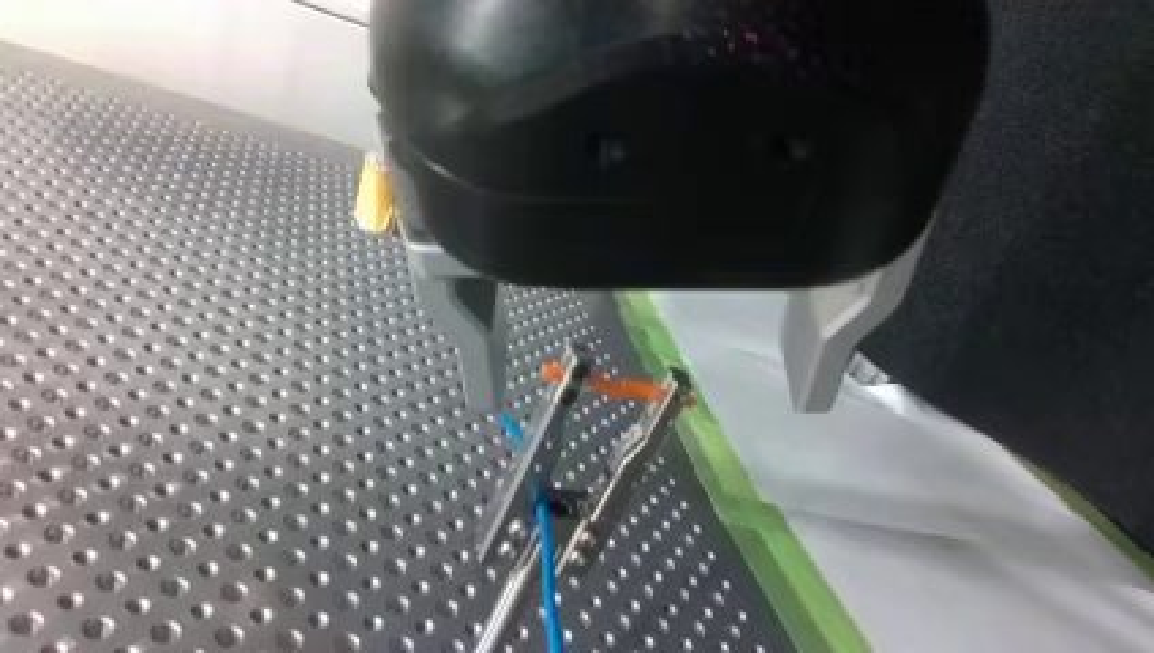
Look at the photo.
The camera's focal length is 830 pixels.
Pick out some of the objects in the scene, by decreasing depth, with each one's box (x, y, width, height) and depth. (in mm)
green tape: [1018, 457, 136, 123]; 745 mm
white paper sheet: [653, 294, 501, 359]; 564 mm
green tape: [618, 294, 253, 359]; 429 mm
yellow plastic object: [354, 155, 43, 79]; 350 mm

